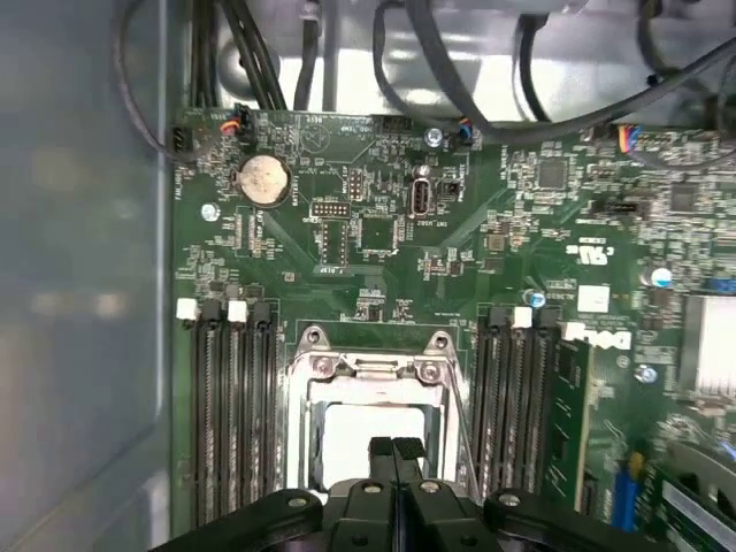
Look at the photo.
Given the metal-framed motherboard socket seen at (374, 368) and point (450, 488), return the one farther from the camera.
=> metal-framed motherboard socket seen at (374, 368)
Compute the depth of point (124, 147) in camera coordinates. [centimeters] Round it. Leave out the unit.
=> 16
I need to know if point (537, 207) is closer than 30 cm to the camera. Yes or no?
=> yes
Distance between the metal-framed motherboard socket seen at (374, 368) and point (61, 478) please
[centimeters] Round it. Leave out the unit.
=> 12
How far off is point (104, 293) from whoever took this picture? [centimeters] Round it. Leave out the unit.
=> 15
Looking from the camera, how much further away is point (526, 350) than point (61, 478)? [centimeters] Round it. Leave out the unit.
=> 7
